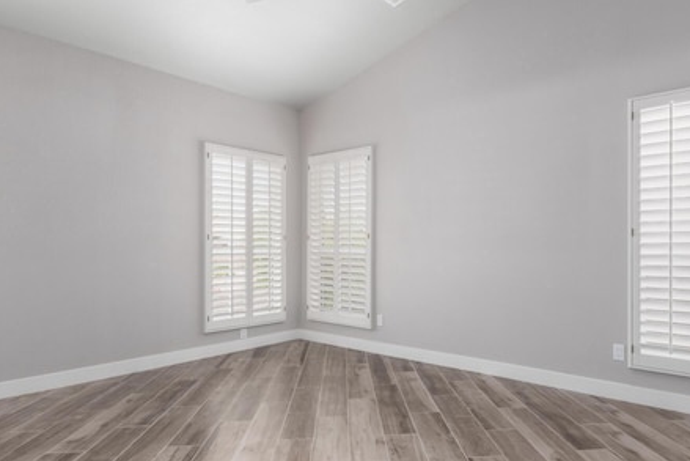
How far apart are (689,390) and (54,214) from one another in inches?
187

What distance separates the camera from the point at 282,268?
5434 millimetres

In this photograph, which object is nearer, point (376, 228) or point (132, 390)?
point (132, 390)

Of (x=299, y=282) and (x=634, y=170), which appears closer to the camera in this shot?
(x=634, y=170)

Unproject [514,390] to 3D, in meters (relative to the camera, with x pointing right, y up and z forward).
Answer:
(1.29, -1.22, 3.43)

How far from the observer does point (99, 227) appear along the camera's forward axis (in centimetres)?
416

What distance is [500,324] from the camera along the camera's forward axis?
387cm

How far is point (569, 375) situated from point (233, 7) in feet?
12.6

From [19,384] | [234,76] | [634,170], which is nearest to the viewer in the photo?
[634,170]

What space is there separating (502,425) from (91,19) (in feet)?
13.2

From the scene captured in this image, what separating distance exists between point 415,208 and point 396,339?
1.31m

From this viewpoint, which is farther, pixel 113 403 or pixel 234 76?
pixel 234 76

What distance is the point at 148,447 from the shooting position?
8.67 feet

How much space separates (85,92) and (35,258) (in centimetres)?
139

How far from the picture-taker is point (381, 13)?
164 inches

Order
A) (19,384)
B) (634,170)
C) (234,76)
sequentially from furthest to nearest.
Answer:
(234,76)
(19,384)
(634,170)

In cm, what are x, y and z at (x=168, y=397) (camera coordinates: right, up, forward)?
(-125, -121, 356)

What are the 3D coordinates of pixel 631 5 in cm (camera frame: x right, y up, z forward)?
(206, 161, 325)

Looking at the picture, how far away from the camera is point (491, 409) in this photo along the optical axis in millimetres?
3040

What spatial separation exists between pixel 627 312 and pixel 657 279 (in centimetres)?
31

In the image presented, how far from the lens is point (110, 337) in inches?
165

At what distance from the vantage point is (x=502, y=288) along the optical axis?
3.88 metres

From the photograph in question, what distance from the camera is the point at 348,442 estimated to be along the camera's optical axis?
2590mm
